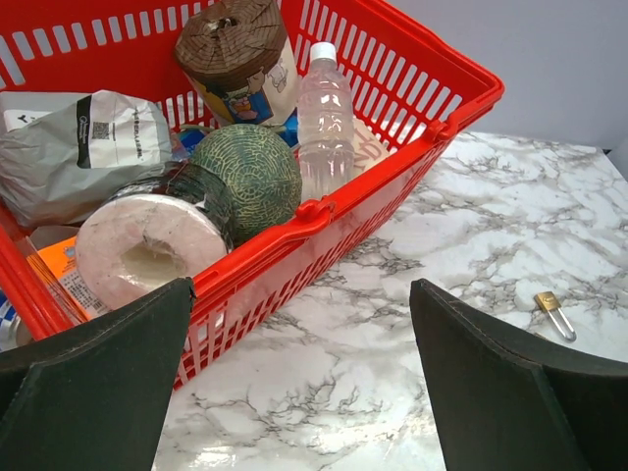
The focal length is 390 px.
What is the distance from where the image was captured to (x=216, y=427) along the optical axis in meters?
0.366

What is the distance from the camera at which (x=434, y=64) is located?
1.385ft

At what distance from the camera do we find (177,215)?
253 millimetres

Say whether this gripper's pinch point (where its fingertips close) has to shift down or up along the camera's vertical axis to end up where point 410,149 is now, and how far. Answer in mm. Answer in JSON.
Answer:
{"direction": "up", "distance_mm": 90}

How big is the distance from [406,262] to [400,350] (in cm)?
13.2

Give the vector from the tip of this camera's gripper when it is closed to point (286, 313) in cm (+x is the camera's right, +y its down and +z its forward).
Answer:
(-3.0, 6.7, 30.2)

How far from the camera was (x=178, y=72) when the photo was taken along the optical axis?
1.440 ft

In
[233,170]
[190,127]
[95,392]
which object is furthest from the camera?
[190,127]

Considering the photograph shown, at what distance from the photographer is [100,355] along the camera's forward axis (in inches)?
3.45

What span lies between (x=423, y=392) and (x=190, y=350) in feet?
0.900

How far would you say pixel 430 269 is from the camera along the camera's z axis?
54.1 cm

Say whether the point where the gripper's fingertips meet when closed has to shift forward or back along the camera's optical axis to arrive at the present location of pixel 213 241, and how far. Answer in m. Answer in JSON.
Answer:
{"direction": "forward", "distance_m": 0.114}

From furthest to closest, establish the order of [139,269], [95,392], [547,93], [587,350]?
[547,93], [587,350], [139,269], [95,392]

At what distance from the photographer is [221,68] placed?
381 millimetres

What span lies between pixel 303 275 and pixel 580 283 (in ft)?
1.558

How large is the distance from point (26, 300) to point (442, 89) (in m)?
0.427

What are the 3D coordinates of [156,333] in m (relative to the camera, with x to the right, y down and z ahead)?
(-0.049, 0.029, 0.117)

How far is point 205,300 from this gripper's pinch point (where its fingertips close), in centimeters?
6.4

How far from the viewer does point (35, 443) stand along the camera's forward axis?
68mm

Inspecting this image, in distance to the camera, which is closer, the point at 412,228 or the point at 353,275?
the point at 353,275

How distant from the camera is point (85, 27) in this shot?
0.349 meters

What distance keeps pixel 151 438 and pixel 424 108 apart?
17.30 inches

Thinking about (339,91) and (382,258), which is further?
(382,258)

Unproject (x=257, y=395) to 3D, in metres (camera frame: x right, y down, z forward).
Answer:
(-0.060, 0.159, 0.391)

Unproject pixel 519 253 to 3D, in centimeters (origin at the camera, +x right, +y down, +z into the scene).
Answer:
(32.0, 2.1, 60.2)

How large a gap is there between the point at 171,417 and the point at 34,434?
335mm

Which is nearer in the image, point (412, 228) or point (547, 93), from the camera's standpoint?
point (412, 228)
